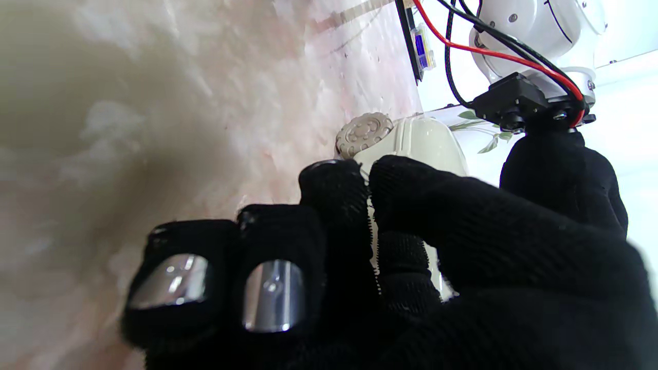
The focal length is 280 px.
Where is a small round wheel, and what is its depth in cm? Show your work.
Location: (364, 132)
Endpoints: (335, 148), (388, 116)
Size in pixels = sqrt((388 - 335)^2 + (148 - 116)^2) = 62 px
Physical size ≈ 6.1 cm
Distance from the camera = focal length * physical size / size in pixels = 280 * 6.1 / 62 = 27.5 cm
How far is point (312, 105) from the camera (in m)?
0.261
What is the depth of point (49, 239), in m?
0.084
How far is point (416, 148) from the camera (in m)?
0.232
